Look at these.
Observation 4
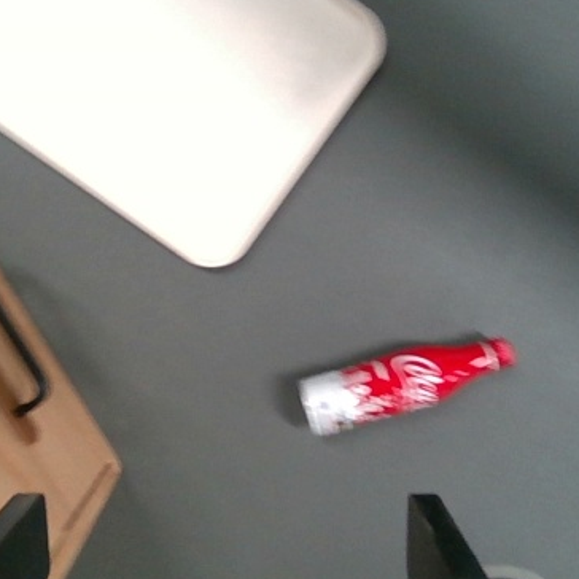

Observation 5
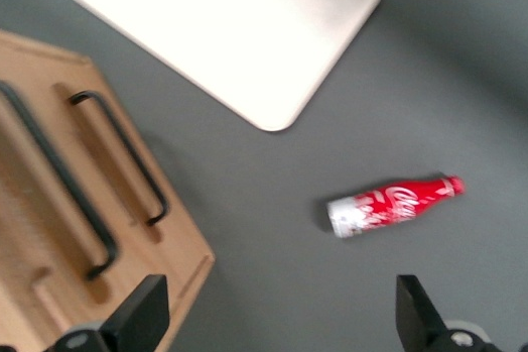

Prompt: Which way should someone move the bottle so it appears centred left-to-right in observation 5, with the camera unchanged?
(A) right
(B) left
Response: B

